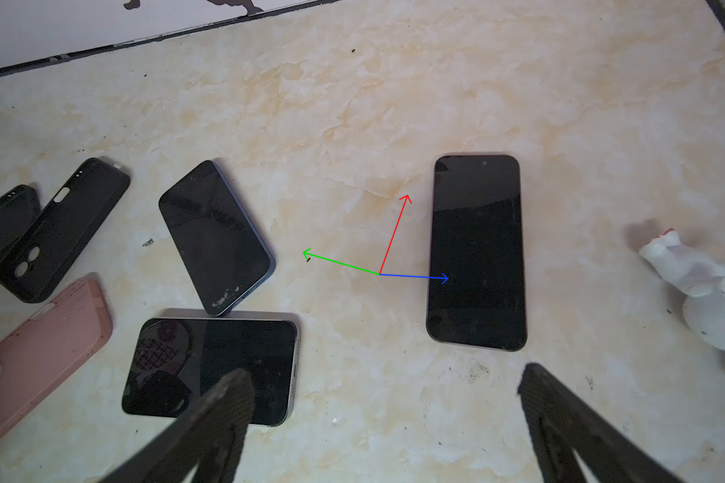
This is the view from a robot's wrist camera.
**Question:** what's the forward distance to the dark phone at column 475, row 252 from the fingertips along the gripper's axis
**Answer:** 12.2 cm ahead.

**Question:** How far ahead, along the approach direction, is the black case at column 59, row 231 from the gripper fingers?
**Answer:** 21.4 cm or so.

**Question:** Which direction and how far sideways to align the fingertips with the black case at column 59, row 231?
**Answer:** 35.9 cm left, roughly.

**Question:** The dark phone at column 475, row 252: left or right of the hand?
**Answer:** I'm going with right.

